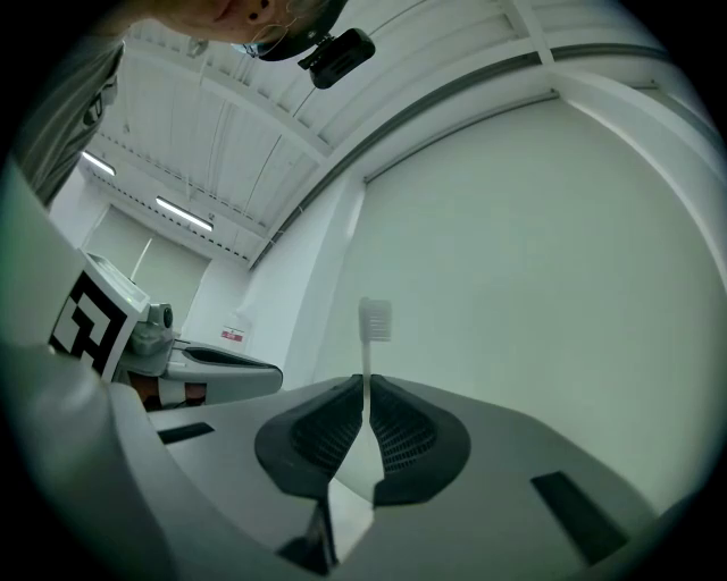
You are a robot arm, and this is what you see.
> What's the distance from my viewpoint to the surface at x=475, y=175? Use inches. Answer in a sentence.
In camera coordinates, the surface at x=475, y=175 has a depth of 23.5 inches.
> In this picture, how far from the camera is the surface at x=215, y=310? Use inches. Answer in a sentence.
From the lens, the surface at x=215, y=310 is about 128.0 inches away.
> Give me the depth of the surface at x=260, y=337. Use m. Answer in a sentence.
The surface at x=260, y=337 has a depth from the camera of 1.108 metres.
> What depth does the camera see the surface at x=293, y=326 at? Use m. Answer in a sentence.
The distance from the camera to the surface at x=293, y=326 is 0.762 metres.
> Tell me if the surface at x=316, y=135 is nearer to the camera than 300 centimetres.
Yes
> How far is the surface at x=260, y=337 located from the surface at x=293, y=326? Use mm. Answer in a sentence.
In the real scene, the surface at x=260, y=337 and the surface at x=293, y=326 are separated by 573 millimetres, point to point.
